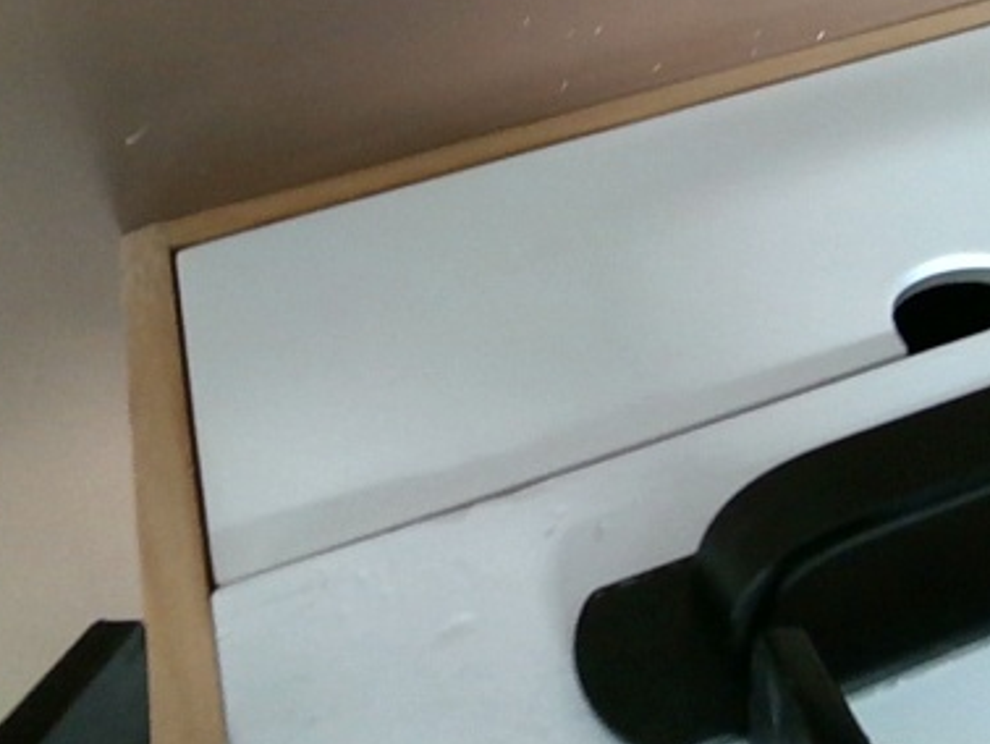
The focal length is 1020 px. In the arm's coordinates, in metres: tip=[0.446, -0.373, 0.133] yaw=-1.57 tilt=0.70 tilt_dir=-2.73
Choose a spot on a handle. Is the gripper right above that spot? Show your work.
Handle: at (925, 527)
Spot straight below the gripper: (295, 161)
Offset right in the picture ≈ 0.075 m
Offset up in the picture ≈ 0.018 m, ignoring height (the point only appears below the landing spot because of the viewpoint)
Picture right, in the arm's axes = (cos(yaw), sin(yaw)) = (cos(-1.57), sin(-1.57)) = (0.001, -1.000)
Picture up, in the arm's axes = (-sin(yaw), cos(yaw)) = (1.000, 0.001)
Move = offset right · picture right + offset up · picture up = 0.075 · (0.001, -1.000) + 0.018 · (1.000, 0.001) = (0.018, -0.075) m
Goal = tip + move = (0.446, -0.373) + (0.018, -0.075) = (0.464, -0.448) m
Length of the move = √(0.018² + (-0.075)²) = 0.077 m
Lined up (within 0.02 m)? 0.077 ≥ 0.02, so no
